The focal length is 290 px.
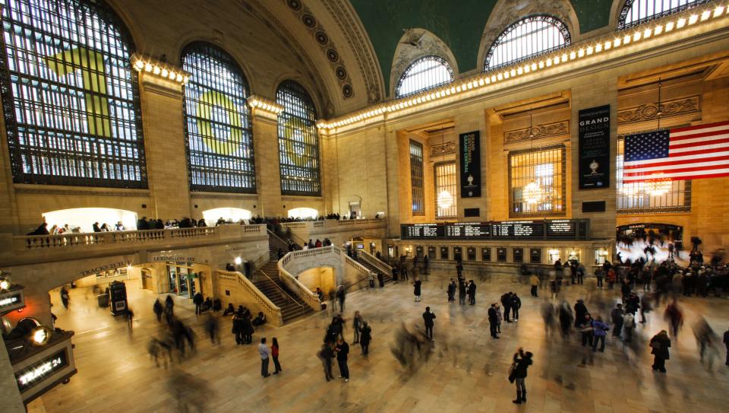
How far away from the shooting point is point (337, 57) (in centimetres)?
2523

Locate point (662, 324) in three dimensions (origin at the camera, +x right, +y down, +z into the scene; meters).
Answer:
(9.27, 3.66, 9.02)

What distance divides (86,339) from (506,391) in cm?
1352

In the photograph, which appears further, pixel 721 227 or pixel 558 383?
pixel 721 227

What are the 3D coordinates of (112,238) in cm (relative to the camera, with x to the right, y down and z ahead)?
(-901, 114, 1034)

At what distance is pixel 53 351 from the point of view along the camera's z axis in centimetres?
349

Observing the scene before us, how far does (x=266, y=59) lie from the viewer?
2314cm

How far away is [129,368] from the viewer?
26.4 ft

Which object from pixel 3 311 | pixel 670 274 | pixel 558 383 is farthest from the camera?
pixel 670 274

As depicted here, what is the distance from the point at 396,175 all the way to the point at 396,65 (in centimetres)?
907

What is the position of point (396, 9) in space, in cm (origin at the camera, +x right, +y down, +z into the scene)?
(233, -1420, 2092)

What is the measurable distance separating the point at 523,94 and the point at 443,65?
6.64 meters

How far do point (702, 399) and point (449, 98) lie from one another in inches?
781

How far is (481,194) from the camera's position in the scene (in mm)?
20391

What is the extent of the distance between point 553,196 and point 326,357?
2373 centimetres

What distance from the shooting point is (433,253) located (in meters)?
20.6

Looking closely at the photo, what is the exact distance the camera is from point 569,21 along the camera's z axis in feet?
56.5

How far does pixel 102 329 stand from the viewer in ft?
37.0

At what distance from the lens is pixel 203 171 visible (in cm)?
1898

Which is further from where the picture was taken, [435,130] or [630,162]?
[435,130]

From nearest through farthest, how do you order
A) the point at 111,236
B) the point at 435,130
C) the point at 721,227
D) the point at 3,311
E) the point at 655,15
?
the point at 3,311
the point at 111,236
the point at 655,15
the point at 721,227
the point at 435,130

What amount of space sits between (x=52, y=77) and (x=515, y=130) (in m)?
29.4

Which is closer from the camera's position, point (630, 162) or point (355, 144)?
point (630, 162)
